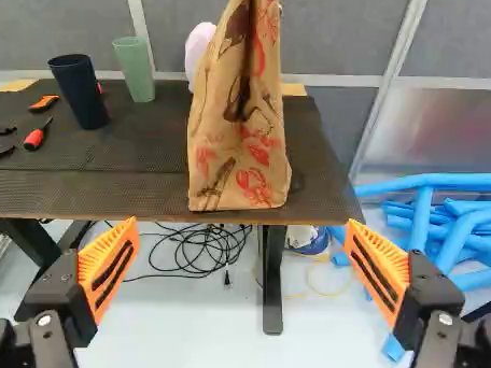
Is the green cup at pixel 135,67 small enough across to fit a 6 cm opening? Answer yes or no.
no
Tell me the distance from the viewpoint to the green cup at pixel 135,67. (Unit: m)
0.708 m
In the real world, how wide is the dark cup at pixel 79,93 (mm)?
87 mm
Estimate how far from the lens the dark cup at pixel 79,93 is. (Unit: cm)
60.4 cm
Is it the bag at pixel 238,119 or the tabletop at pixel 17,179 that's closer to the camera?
the bag
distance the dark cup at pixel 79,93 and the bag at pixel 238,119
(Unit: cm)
46.5 cm
